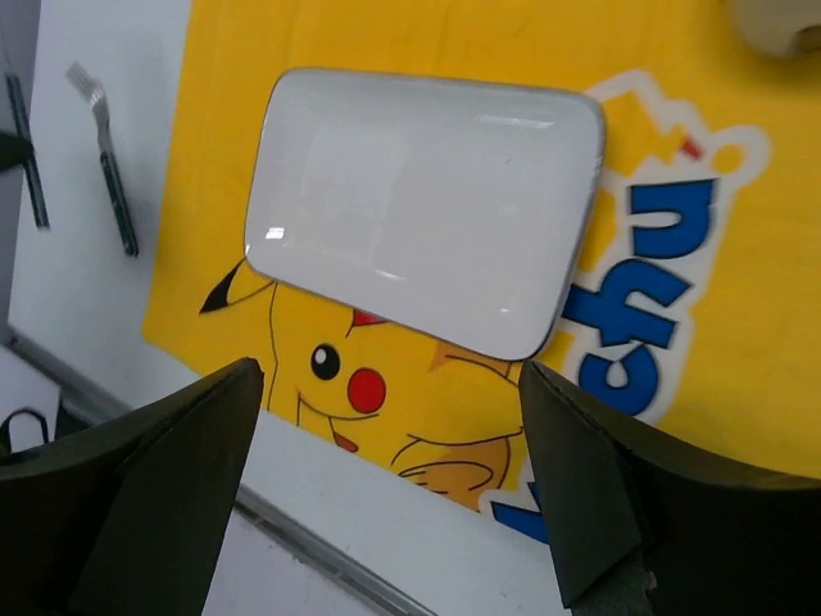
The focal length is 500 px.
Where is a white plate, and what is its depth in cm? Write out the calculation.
Pixel: (420, 202)
Endpoints: (393, 320), (446, 80)
Apparent size = sqrt((446 - 393)^2 + (320 - 80)^2) = 246 px
Real size: about 15.4 cm
Depth = focal length * real size / apparent size = 500 * 15.4 / 246 = 31.3 cm
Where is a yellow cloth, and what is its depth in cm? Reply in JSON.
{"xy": [711, 116], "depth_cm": 26.4}
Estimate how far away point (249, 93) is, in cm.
42.4
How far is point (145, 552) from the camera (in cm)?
8.6
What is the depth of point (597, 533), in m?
0.091
